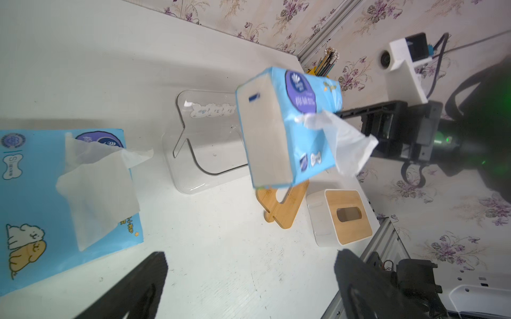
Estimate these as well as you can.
<question>If you swept your gaze across the photo from one side edge to the other, which edge, left or right, should you start from to reach the tissue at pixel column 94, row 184 as early as possible? Return JSON.</question>
<answer>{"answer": "left"}</answer>
<question>From this camera angle, which side of the blue pack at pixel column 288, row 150 should you search to find the tissue: left or right? Return JSON.</question>
<answer>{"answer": "left"}</answer>
